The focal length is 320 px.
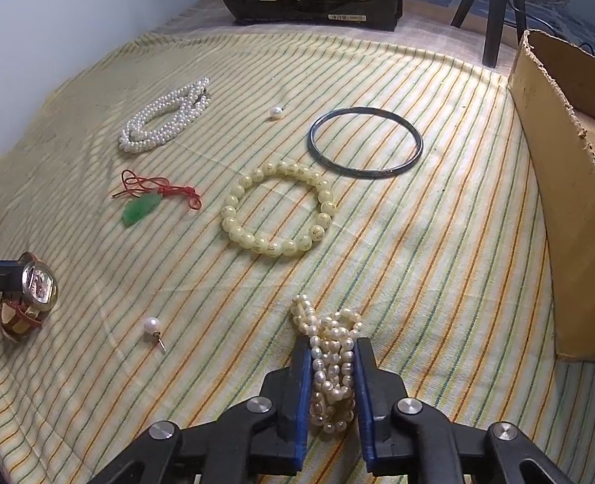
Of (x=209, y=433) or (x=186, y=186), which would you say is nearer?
(x=209, y=433)

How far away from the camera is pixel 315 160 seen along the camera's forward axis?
18.1cm

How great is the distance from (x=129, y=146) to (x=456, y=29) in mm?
409

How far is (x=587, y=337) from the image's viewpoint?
78 millimetres

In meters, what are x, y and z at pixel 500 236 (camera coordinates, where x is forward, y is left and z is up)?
(0.137, -0.102, 0.004)

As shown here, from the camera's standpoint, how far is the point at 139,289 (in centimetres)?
15.2

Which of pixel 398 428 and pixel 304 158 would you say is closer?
pixel 398 428

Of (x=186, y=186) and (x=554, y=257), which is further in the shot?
(x=186, y=186)

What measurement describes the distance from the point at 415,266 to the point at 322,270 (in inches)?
1.68

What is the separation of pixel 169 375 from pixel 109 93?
33.6 centimetres

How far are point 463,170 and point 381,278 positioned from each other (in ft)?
0.289

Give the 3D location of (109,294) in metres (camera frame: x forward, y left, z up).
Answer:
(0.154, 0.107, -0.027)

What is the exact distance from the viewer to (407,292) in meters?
0.130

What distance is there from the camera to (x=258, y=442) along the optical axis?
0.066 metres

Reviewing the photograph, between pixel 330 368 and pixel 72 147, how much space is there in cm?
31.1

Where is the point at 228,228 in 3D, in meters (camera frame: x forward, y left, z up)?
(0.158, 0.035, 0.007)

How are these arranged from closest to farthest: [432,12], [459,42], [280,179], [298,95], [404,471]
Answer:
[404,471]
[280,179]
[298,95]
[459,42]
[432,12]

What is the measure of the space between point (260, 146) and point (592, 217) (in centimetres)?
18.4

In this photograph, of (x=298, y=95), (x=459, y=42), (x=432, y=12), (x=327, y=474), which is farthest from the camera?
(x=432, y=12)

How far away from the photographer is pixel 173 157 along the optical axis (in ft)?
0.672

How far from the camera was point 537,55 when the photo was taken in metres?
0.178

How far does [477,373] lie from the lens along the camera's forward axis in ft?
0.346

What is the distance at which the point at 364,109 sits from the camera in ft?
0.668
